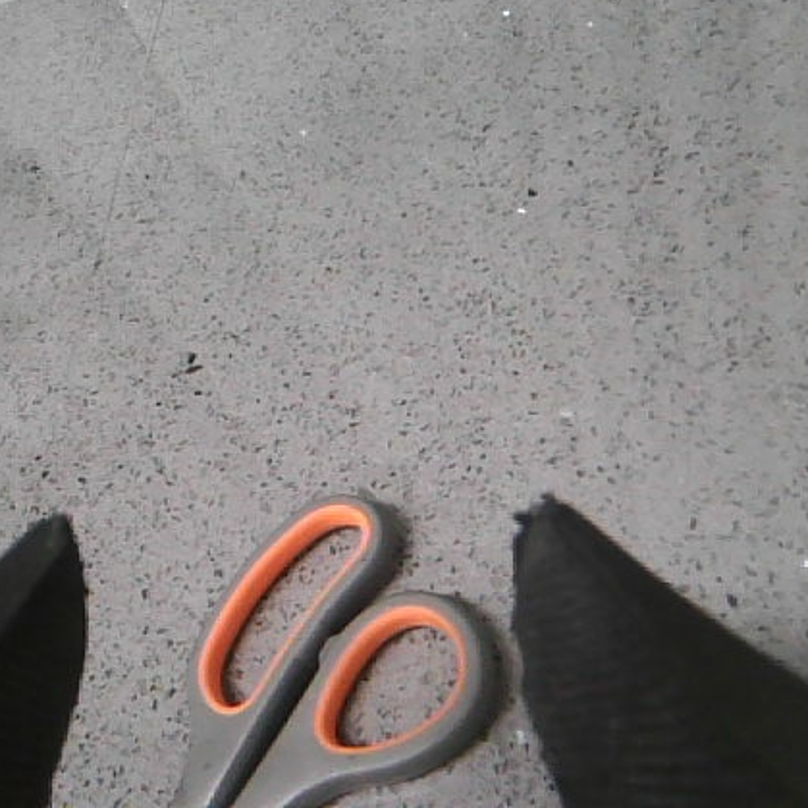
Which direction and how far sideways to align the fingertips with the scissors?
left by 8 millimetres

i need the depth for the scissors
approximately 238 millimetres

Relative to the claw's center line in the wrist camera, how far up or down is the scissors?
down by 112 millimetres

